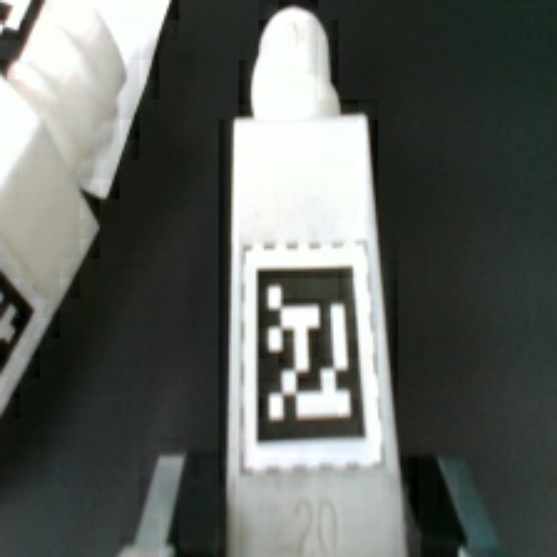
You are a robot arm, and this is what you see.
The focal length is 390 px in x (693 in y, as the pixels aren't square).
From this vantage point, how far off is the surface at (401,177)? Report lengths in mm.
=> 119
From the surface at (401,177), how far is the surface at (98,351)? Report lengths in mm.
=> 93
What's the camera depth reading for the surface at (518,406)? Report lengths in mm.
=> 100
Tell me if the surface at (192,120) is farther away than the surface at (501,409). (Y/N)
=> Y
How far is the surface at (501,409) from the surface at (518,406)? Report lengths in mm.
=> 4
distance camera the surface at (458,307)
Report lengths in mm.
=> 108
Quick one: depth of the surface at (58,530)? Report lengths in mm.
=> 98
Compute the norm of the vector from the surface at (192,120) to the surface at (58,530). Report lengths in mm.
=> 77
